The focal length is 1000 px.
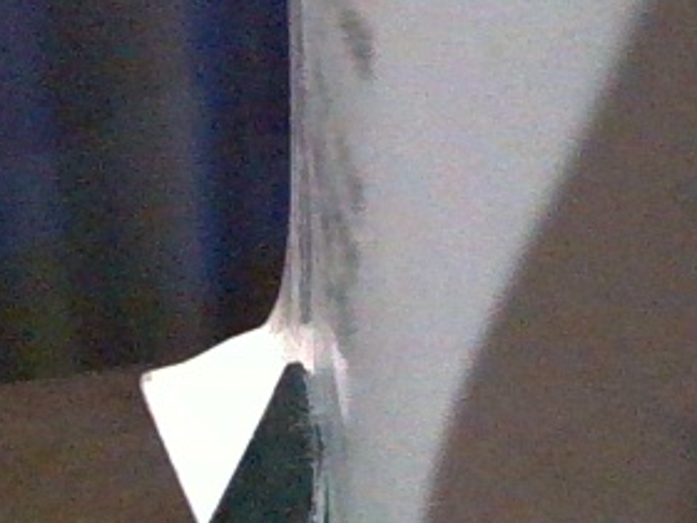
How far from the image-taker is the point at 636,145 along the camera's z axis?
8.0 centimetres

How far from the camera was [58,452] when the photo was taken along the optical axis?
380 millimetres

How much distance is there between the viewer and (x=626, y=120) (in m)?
0.08

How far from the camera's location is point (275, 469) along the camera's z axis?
0.08 meters
